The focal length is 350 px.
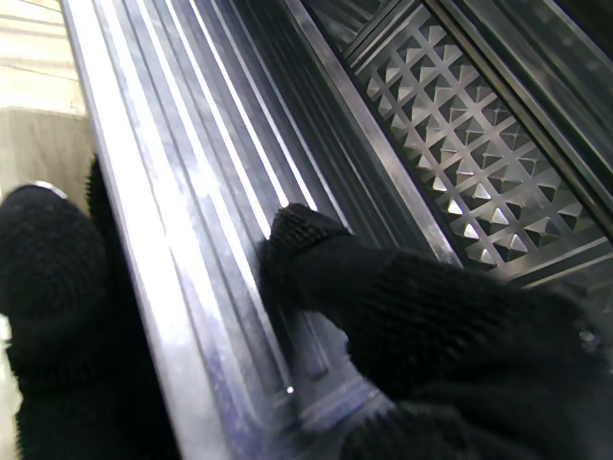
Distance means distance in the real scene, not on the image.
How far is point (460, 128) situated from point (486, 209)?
0.060 meters

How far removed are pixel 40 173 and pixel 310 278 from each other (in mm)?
150

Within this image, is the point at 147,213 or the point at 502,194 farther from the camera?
the point at 502,194

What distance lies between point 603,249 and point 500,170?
7.3 centimetres

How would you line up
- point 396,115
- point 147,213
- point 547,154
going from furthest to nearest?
point 396,115
point 547,154
point 147,213

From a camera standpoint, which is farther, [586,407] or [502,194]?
[502,194]

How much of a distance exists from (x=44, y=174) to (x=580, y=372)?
201 millimetres

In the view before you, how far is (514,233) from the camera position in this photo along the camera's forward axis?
0.775 ft

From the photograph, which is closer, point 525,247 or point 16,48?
point 16,48

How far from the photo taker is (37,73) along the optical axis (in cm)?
18.2

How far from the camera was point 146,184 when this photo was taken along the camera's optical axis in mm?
92

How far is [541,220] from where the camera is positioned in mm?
226

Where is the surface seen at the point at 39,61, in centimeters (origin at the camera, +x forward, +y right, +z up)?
(18.7, -15.1, 9.5)

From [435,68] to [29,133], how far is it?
0.263m

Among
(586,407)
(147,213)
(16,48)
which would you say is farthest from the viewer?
(16,48)

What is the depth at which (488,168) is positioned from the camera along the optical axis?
245 mm

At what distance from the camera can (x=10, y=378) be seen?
0.116 m

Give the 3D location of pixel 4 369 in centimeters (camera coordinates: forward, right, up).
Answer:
(11.6, -10.6, -4.9)

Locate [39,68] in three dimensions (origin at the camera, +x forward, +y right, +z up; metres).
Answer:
(0.185, -0.149, 0.090)

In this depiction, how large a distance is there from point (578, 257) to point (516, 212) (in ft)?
0.139

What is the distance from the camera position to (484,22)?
0.747ft

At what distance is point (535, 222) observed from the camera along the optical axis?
9.00 inches

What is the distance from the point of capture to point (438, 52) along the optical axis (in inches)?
10.29
